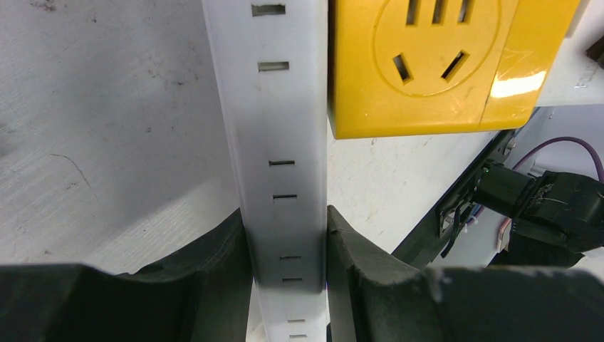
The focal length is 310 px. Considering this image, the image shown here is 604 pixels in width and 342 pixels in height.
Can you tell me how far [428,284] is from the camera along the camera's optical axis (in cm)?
3.3

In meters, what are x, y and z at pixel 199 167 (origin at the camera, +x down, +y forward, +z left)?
(-0.004, 0.155, 0.051)

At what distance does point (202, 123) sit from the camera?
147 millimetres

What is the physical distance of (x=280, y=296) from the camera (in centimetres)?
13.1

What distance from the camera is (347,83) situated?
8.6 centimetres

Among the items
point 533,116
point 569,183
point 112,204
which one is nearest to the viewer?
point 112,204

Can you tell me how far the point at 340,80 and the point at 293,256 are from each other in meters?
0.068

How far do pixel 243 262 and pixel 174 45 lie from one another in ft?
0.300

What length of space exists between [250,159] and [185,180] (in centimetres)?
7.1

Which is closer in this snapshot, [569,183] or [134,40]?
[134,40]

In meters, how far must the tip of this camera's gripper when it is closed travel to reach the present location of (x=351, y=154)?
0.099

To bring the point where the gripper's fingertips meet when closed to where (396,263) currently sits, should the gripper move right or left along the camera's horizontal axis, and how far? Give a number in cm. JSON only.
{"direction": "right", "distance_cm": 3.0}

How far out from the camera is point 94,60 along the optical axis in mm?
110

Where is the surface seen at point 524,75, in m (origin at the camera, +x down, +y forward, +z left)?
(-0.027, 0.085, -0.062)

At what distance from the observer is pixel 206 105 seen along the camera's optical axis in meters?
0.144

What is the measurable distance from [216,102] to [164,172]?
41mm

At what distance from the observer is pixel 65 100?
4.31 inches

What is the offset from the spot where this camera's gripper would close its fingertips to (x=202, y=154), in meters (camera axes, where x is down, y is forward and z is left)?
(-0.027, 0.004, 0.043)

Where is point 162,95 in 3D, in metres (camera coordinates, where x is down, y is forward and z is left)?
(-0.034, 0.130, 0.059)

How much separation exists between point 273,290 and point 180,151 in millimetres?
76

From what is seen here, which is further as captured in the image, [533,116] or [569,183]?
[533,116]

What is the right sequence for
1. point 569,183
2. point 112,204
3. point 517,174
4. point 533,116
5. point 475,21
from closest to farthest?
point 475,21, point 112,204, point 569,183, point 517,174, point 533,116

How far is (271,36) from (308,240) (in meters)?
0.070

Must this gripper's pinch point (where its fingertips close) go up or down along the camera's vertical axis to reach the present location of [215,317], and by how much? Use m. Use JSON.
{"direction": "down", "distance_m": 0.019}

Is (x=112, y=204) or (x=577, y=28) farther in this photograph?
(x=112, y=204)

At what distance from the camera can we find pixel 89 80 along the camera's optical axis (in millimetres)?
112

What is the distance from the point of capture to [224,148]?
159 mm
